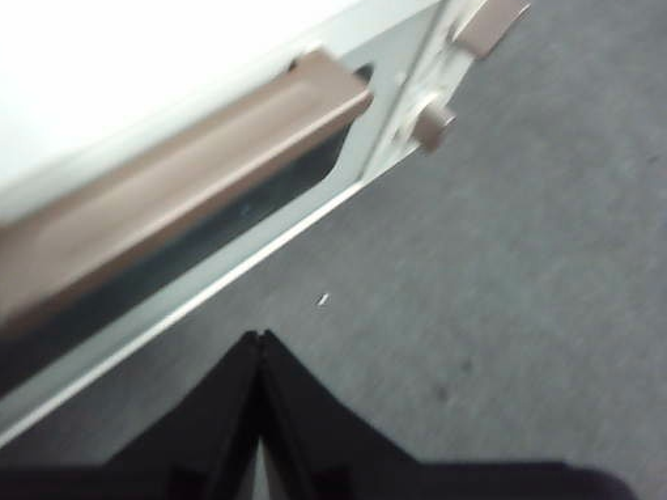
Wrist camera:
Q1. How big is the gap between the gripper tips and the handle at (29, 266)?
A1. About 0.074 m

